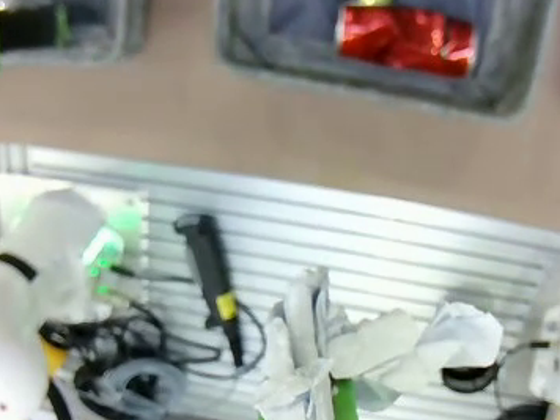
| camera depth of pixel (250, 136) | 0.604 meters |
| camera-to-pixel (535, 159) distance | 0.570 meters |
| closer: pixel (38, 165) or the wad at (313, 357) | the wad at (313, 357) |
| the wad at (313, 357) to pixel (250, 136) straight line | 0.480 meters |
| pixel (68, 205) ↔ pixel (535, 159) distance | 0.617 meters |
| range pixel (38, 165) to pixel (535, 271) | 0.745 meters |
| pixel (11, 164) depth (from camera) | 0.821 meters |
